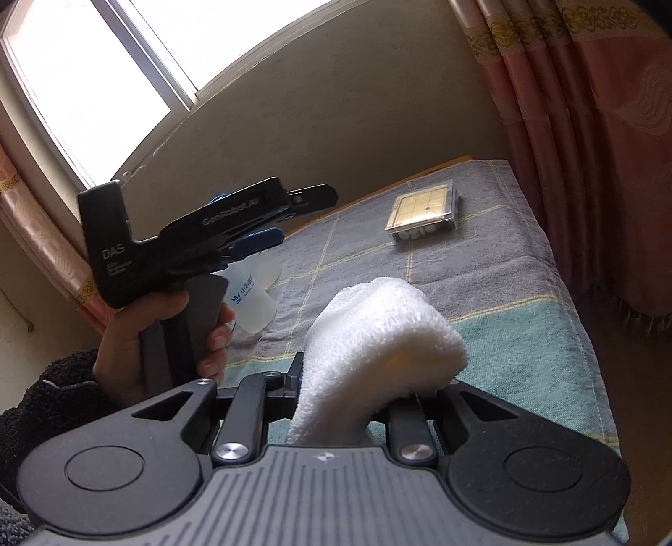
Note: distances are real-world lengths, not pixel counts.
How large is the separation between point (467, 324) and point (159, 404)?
0.24m

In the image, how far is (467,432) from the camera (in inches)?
2.41

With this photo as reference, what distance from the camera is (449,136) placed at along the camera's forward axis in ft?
2.08

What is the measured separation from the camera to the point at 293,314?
0.42 metres

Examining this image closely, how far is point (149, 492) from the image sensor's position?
0.04m

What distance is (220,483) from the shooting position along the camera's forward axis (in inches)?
1.83

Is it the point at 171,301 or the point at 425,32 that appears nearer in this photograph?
the point at 171,301

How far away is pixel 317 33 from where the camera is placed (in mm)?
530

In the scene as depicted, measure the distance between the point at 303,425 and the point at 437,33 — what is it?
29.70 inches

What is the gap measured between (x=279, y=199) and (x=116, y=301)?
0.411 feet

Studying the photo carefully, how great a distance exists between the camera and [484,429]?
61 mm

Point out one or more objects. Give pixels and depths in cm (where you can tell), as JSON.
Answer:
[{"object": "white towel", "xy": [378, 349], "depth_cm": 7.8}, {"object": "window", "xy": [84, 80]}]

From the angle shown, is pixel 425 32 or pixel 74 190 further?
pixel 74 190

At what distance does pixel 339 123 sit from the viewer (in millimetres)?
672

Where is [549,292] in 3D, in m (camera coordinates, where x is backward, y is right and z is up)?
(-0.220, 0.192, -0.003)

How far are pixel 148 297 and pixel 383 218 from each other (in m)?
0.37

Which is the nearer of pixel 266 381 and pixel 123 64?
pixel 266 381

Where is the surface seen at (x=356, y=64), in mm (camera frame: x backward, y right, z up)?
(-569, 70, 503)
